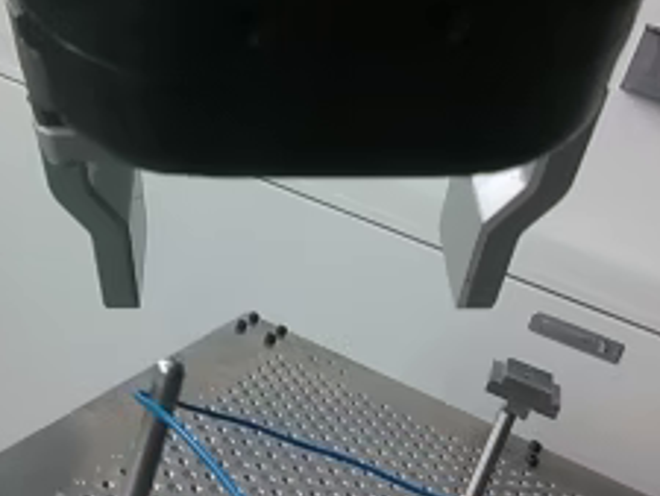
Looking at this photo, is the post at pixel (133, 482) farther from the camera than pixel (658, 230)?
No
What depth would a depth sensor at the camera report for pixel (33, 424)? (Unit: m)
About 1.52 m
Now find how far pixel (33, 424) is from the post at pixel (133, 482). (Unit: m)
About 1.27 m
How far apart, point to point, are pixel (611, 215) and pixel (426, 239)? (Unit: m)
About 0.34 m
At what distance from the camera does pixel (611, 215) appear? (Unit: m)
About 1.41 m
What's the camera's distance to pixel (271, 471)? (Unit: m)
About 0.59 m
